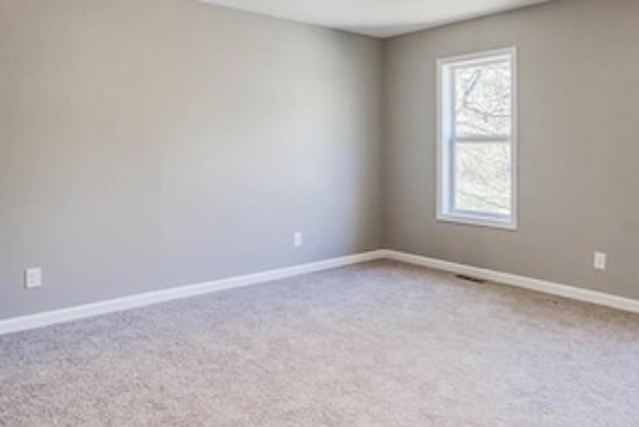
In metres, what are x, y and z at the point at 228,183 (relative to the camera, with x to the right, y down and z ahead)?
(-0.76, -0.28, 4.86)

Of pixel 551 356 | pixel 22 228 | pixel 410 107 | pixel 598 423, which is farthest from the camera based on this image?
pixel 410 107

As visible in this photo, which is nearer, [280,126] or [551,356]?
[551,356]

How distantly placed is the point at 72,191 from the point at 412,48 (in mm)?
3450

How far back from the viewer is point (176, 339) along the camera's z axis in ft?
12.1

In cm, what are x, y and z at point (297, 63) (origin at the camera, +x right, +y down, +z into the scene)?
(-18, -144, 519)

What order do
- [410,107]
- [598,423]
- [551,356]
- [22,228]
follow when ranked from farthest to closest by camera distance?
[410,107] > [22,228] > [551,356] > [598,423]

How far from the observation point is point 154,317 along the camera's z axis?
412cm

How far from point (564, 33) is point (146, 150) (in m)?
3.46

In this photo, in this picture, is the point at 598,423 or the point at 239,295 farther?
the point at 239,295

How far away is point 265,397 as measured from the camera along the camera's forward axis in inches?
110

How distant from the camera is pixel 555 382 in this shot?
9.35 feet

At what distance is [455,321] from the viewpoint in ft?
12.6

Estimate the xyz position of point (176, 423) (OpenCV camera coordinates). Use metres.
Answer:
(-0.61, 0.91, 2.59)

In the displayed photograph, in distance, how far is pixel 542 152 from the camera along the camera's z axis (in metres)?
4.51

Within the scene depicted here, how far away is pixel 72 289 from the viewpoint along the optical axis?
13.5 feet

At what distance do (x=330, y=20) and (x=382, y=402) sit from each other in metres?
3.62

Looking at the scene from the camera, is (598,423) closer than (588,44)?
Yes

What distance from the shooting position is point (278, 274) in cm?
524

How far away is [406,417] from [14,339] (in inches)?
102

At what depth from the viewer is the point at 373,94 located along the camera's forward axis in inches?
230

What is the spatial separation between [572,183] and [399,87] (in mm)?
2150

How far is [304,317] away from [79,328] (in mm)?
1498
